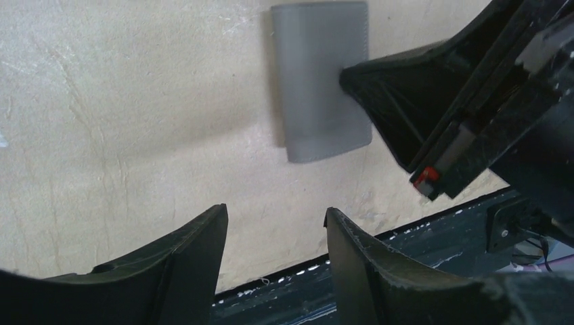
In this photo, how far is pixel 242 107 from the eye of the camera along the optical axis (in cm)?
21.2

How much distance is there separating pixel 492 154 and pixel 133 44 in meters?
0.198

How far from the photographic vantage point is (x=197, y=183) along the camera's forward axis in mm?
222

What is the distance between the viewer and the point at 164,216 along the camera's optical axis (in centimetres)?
22.3

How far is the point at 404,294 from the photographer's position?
0.052 meters

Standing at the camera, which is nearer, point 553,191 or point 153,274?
point 153,274

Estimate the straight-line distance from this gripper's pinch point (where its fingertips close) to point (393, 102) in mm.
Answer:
92

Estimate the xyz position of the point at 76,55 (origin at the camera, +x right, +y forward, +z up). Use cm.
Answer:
(-12.6, 16.9, 6.5)

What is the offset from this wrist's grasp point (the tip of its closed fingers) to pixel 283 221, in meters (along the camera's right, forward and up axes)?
(0.001, 0.113, -0.027)

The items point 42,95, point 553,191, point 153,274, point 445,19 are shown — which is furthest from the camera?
point 445,19

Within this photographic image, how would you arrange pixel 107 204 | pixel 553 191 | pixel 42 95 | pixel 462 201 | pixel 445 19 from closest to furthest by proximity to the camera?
pixel 553 191 < pixel 42 95 < pixel 107 204 < pixel 445 19 < pixel 462 201

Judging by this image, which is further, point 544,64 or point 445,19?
point 445,19

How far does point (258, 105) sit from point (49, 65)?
4.99 inches

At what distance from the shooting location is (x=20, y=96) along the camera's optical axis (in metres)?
0.168

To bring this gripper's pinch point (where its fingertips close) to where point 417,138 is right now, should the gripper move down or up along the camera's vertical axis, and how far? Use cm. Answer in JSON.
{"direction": "up", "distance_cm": 3.9}

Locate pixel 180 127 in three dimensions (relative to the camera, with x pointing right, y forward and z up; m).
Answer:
(-0.078, 0.203, 0.026)

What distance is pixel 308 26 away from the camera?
0.643 feet

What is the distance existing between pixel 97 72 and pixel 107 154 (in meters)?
0.053

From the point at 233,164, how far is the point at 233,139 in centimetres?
2.0

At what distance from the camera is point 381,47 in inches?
9.05

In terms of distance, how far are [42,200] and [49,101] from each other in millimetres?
68

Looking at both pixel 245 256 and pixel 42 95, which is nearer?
pixel 42 95

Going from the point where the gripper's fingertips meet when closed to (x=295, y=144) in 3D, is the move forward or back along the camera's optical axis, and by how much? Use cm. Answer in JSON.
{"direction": "forward", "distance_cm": 7.9}

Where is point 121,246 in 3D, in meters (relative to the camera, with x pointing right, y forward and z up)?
(-0.130, 0.220, -0.062)

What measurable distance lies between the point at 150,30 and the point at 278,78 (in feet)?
0.283

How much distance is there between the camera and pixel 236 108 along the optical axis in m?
0.211

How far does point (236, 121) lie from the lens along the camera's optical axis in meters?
0.214
